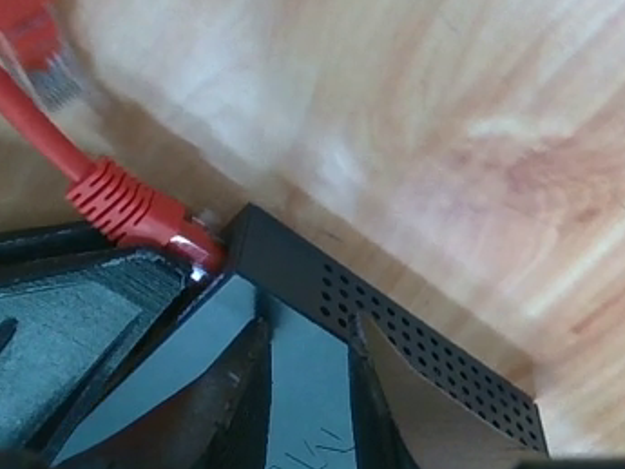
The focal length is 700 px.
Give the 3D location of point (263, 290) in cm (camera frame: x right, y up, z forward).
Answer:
(-1.0, -1.2, 14.4)

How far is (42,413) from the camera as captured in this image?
0.503ft

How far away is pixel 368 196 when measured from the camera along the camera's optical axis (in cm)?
15.7

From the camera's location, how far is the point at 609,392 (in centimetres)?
19.0

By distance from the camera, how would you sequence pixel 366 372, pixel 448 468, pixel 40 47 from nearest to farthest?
pixel 448 468 → pixel 366 372 → pixel 40 47

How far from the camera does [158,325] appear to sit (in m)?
0.154

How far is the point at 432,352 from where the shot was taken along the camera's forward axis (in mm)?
170

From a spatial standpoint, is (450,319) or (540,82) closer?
(540,82)

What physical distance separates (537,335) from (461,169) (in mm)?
55

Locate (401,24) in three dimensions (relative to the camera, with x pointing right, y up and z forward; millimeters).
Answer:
(17, 40, 134)

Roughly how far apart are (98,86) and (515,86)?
8.5cm

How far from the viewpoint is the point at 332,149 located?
151 mm

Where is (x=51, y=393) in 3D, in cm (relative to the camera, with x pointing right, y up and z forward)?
(-5.6, -3.5, 15.1)

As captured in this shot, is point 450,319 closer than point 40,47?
No

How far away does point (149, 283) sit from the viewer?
0.473 feet

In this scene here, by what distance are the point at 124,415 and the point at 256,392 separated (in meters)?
0.073

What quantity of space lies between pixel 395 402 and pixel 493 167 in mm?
72

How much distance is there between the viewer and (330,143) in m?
0.150

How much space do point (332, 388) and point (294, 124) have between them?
59mm

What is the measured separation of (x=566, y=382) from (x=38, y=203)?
0.143m

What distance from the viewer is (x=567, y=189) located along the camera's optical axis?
15.3cm

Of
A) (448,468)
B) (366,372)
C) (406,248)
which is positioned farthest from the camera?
(406,248)

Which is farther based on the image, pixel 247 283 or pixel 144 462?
pixel 247 283
